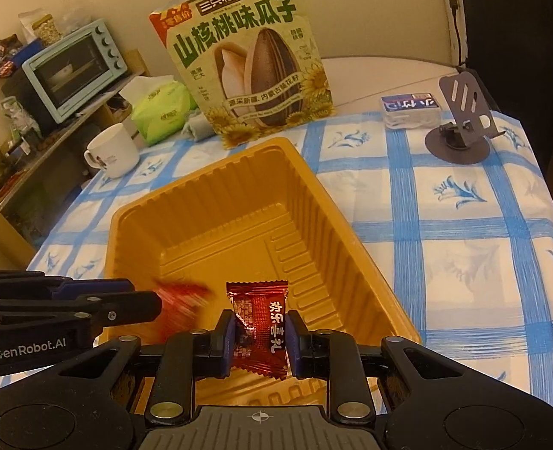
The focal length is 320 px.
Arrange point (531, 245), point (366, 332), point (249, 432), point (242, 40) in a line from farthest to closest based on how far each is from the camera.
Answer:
point (242, 40)
point (531, 245)
point (366, 332)
point (249, 432)

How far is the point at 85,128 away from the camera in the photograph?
3.694 ft

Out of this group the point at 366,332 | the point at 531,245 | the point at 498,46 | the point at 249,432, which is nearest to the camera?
the point at 249,432

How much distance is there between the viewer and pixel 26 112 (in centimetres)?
89.4

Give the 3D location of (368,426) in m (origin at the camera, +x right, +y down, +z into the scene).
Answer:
(0.019, 0.040, 0.053)

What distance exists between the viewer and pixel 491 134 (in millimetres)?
299

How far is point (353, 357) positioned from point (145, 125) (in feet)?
2.08

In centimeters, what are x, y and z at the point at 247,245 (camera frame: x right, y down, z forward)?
(-3.1, 2.1, 33.7)

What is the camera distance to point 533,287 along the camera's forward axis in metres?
0.20

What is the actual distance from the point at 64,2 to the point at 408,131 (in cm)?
150.4

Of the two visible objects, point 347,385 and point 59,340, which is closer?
point 347,385

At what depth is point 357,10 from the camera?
854mm

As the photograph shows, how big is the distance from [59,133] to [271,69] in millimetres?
920

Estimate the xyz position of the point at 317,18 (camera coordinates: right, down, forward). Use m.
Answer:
(0.145, -0.698, 0.912)

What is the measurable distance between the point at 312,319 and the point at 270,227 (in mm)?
123

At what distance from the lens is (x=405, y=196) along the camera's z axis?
0.32 meters

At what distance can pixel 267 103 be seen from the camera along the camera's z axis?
452 millimetres

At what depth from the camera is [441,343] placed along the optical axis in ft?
0.68

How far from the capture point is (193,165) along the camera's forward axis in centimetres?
49.3

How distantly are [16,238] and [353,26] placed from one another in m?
1.29

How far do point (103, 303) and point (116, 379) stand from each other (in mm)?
86

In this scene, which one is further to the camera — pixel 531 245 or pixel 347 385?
pixel 531 245

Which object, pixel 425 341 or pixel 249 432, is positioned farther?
pixel 425 341
